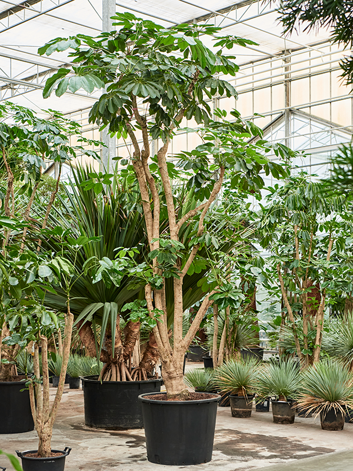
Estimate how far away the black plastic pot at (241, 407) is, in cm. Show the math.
Endpoints: (229, 396), (254, 396)
Physical size ≈ 24.1 cm
Size in pixels = 254 - 229 = 25 px
Focal length ≈ 560 px
Distance = focal length · physical size / size in pixels = 560 · 24.1 / 25 = 539.8 cm
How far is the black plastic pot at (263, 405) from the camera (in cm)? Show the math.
Endpoints: (267, 398), (267, 411)
Physical size ≈ 14.2 cm
Size in pixels = 411 - 398 = 13 px
Distance = focal length · physical size / size in pixels = 560 · 14.2 / 13 = 611.7 cm
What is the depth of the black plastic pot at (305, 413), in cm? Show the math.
Endpoints: (296, 411), (312, 412)
Physical size ≈ 15.6 cm
Size in pixels = √((312 - 296)² + (412 - 411)²) = 16 px
Distance = focal length · physical size / size in pixels = 560 · 15.6 / 16 = 546.0 cm
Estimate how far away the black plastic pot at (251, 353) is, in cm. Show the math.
Endpoints: (240, 352), (263, 353)
Physical size ≈ 34.6 cm
Size in pixels = √((263 - 240)² + (353 - 352)²) = 23 px
Distance = focal length · physical size / size in pixels = 560 · 34.6 / 23 = 842.4 cm
